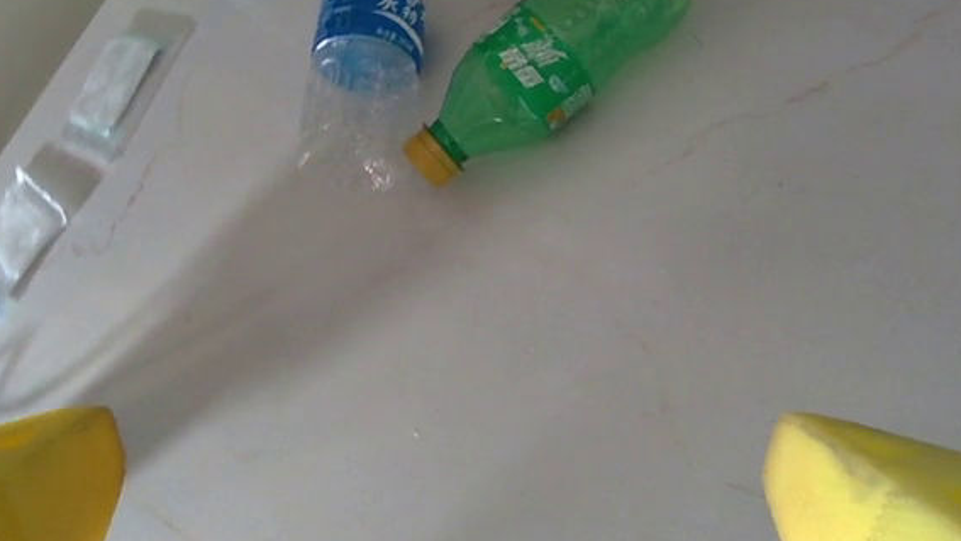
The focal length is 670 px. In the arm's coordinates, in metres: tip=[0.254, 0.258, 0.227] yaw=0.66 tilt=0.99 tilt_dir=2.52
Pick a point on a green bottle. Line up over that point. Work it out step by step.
Green bottle: pixel (527, 77)
Spot straight below the gripper: (652, 505)
Offset right in the image: about -0.027 m
Offset up in the image: about 0.183 m
Image right, in the arm's axes = (cos(yaw), sin(yaw)) = (cos(0.66), sin(0.66)) = (0.790, 0.613)
Image up, in the arm's axes = (-sin(yaw), cos(yaw)) = (-0.613, 0.790)
Move = offset right * image right + offset up * image up = -0.027 * (0.790, 0.613) + 0.183 * (-0.613, 0.790) = (-0.134, 0.128) m
New position = tip + move = (0.254, 0.258) + (-0.134, 0.128) = (0.120, 0.386) m
Length of the move = sqrt((-0.134)^2 + 0.128^2) = 0.185 m
Lined up to begin with (within 0.02 m)? 0.185 >= 0.02, so no
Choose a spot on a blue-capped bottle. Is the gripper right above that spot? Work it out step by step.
Blue-capped bottle: pixel (361, 102)
Spot straight below the gripper: (652, 505)
Offset right in the image: about -0.123 m
Offset up in the image: about 0.202 m
Image right, in the arm's axes = (cos(yaw), sin(yaw)) = (cos(0.66), sin(0.66)) = (0.790, 0.613)
Image up, in the arm's axes = (-sin(yaw), cos(yaw)) = (-0.613, 0.790)
Move = offset right * image right + offset up * image up = -0.123 * (0.790, 0.613) + 0.202 * (-0.613, 0.790) = (-0.221, 0.084) m
New position = tip + move = (0.254, 0.258) + (-0.221, 0.084) = (0.033, 0.342) m
Length of the move = sqrt((-0.221)^2 + 0.084^2) = 0.236 m
Lined up (within 0.02 m)? 0.236 >= 0.02, so no
